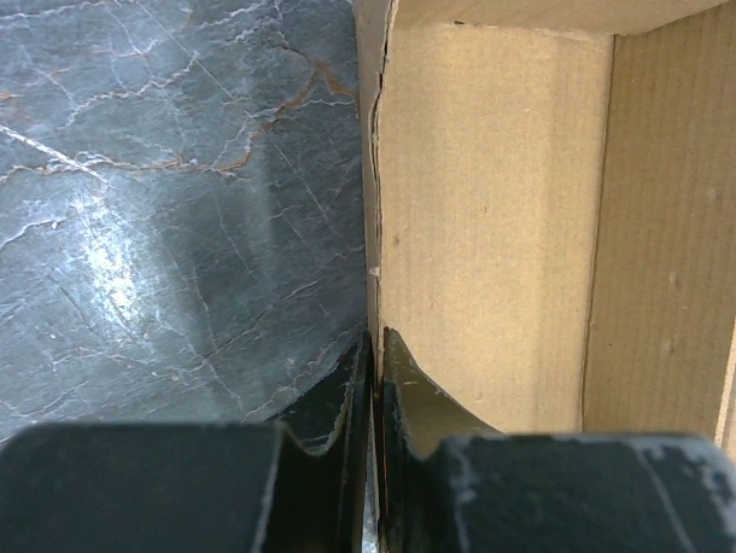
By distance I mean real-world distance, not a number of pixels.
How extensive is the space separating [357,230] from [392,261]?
15 millimetres

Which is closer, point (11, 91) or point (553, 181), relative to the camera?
point (11, 91)

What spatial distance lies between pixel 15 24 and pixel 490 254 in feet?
0.45

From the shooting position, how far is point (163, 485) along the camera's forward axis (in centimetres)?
3.1

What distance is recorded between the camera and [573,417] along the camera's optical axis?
187 millimetres

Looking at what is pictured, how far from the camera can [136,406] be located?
0.443 ft

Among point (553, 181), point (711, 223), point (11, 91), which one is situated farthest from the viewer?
point (553, 181)

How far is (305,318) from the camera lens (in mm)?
145

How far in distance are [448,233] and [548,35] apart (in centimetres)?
6.9

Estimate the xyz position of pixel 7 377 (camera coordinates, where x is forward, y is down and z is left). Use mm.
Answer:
(123, 26, 93)

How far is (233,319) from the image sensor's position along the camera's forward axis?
0.14 m

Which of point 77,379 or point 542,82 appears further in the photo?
point 542,82

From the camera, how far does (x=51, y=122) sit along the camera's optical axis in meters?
0.11

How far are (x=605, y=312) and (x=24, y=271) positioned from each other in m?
0.18

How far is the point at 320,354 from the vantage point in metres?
0.15

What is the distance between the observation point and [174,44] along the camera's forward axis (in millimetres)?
118

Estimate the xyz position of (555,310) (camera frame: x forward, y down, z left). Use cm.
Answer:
(17.1, 1.3, -6.9)

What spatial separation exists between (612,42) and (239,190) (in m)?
0.13

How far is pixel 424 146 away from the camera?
143 mm

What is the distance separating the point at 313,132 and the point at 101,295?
0.07m

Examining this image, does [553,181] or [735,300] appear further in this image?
[553,181]

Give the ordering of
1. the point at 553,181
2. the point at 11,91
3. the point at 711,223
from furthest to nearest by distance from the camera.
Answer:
the point at 553,181 > the point at 711,223 > the point at 11,91

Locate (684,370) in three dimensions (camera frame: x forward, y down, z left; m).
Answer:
(0.145, 0.030, -0.100)
